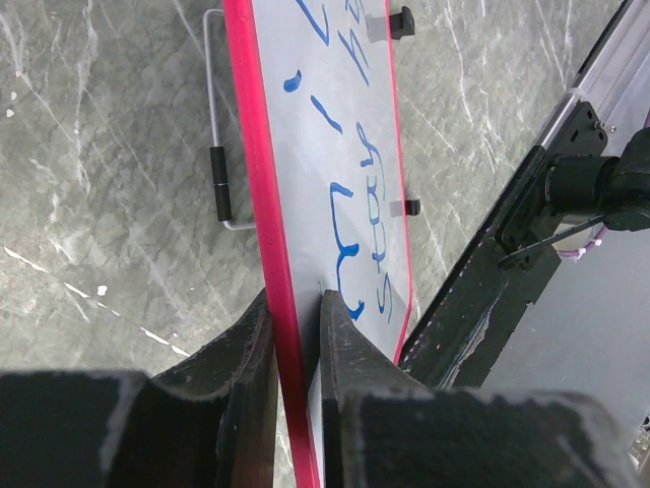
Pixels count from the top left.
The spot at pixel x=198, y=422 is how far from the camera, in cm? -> Roughly 4.6 cm.
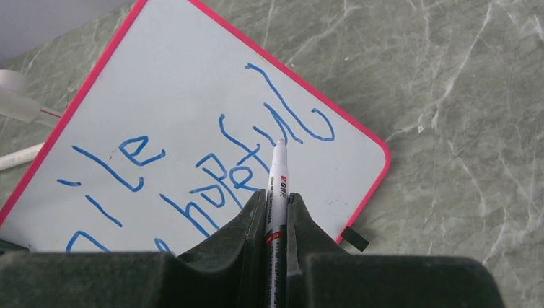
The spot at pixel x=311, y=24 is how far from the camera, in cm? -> Roughly 44.5 cm.
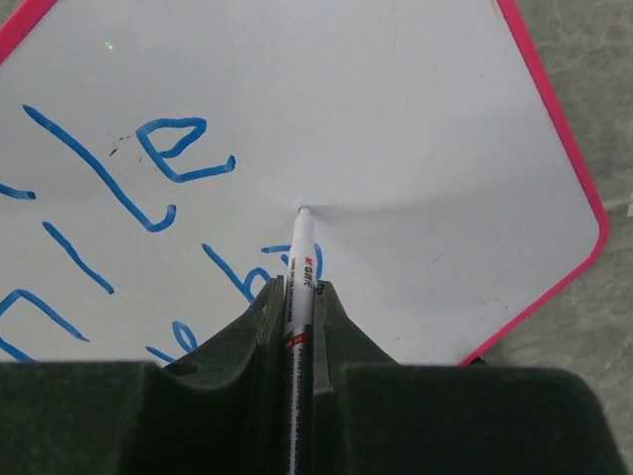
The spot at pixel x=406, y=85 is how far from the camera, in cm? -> Roughly 17.1 cm.
